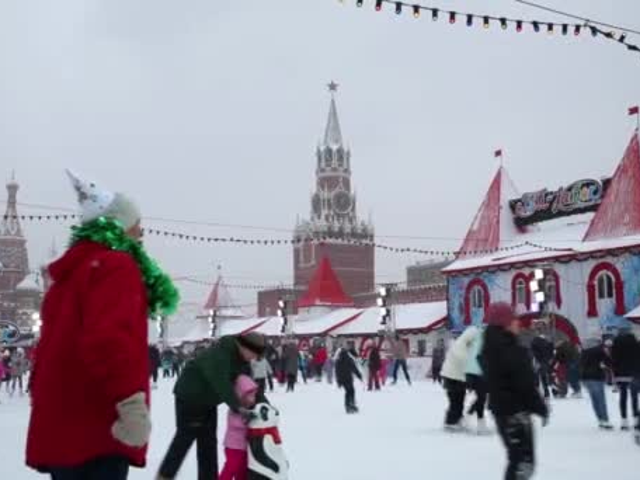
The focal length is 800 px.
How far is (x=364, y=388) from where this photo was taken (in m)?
23.8

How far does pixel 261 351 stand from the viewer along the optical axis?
5283 millimetres

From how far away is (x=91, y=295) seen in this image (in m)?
2.77

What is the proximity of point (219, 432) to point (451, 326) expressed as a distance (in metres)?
25.4

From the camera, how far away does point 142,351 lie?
9.19 feet

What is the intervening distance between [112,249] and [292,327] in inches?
1836

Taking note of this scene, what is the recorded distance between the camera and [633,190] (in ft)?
97.2

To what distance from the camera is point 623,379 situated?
10585 mm

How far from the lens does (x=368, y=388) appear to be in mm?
22577

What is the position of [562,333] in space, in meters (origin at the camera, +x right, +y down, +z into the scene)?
(9.29, 3.58, 30.53)

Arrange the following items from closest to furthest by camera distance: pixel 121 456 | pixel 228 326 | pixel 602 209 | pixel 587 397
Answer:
pixel 121 456 < pixel 587 397 < pixel 602 209 < pixel 228 326

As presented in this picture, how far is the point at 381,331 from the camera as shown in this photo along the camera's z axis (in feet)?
122

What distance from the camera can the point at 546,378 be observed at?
1670 centimetres

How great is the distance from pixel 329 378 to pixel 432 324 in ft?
31.3

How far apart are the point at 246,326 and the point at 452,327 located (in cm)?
2245

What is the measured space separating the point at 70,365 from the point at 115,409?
25 cm

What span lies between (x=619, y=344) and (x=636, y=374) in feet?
6.02

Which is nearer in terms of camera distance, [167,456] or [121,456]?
[121,456]

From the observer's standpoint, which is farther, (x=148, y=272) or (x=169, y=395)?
(x=169, y=395)

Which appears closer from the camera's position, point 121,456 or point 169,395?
point 121,456

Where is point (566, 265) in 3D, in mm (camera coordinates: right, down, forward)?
(9370, 989, 30262)

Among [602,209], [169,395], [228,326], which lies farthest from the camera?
[228,326]

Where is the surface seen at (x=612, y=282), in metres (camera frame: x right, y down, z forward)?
(10.42, 1.53, 28.31)
